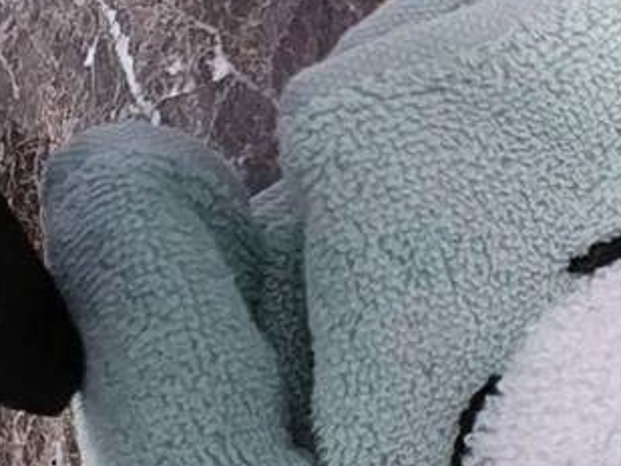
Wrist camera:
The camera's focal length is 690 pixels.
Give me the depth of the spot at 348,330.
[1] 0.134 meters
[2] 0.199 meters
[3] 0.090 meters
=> 3
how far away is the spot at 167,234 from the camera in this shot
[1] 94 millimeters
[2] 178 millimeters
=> 1
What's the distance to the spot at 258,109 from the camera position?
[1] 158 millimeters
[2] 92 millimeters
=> 1
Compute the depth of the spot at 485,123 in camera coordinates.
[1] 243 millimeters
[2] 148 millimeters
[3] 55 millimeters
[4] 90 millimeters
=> 4
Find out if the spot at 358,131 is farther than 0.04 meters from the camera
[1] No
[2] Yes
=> 2
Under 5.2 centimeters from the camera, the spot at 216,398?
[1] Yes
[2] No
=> 2
